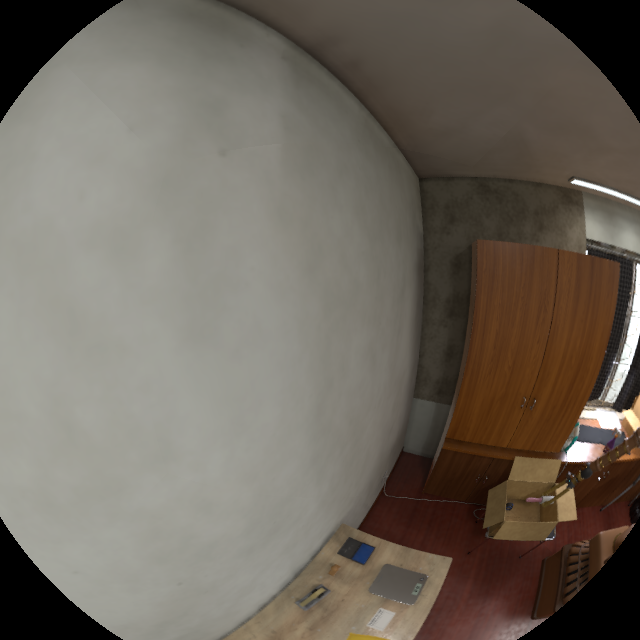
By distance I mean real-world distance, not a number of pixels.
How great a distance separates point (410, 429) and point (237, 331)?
2.227m

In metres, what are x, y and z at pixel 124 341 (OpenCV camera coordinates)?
(-0.205, 0.023, 0.175)

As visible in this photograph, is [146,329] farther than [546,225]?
No

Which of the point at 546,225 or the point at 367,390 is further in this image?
the point at 546,225

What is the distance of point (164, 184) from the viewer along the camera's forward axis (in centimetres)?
18.2

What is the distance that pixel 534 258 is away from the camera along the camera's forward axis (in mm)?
748

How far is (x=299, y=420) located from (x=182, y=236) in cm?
40.6

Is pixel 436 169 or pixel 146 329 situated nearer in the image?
pixel 146 329

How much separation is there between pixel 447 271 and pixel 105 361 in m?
1.777

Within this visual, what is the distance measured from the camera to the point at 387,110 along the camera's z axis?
0.573m

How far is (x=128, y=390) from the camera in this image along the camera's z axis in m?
0.177

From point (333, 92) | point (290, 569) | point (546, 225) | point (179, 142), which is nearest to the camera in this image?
point (179, 142)

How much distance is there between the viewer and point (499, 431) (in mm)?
1033

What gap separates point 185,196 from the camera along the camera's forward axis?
0.208 m

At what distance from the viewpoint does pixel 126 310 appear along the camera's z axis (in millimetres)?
175

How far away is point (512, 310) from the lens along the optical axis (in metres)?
0.889

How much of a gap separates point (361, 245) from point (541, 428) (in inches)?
63.99

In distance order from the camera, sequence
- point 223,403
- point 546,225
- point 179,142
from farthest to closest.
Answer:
point 546,225 > point 223,403 > point 179,142

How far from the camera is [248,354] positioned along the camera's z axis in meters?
0.325

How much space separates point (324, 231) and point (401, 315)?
73.7 centimetres

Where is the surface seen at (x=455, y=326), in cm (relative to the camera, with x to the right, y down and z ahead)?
(103.2, 5.0, 151.4)

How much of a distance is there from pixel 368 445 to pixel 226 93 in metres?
1.223

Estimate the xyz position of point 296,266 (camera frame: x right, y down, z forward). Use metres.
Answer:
(-0.042, -0.095, 0.393)
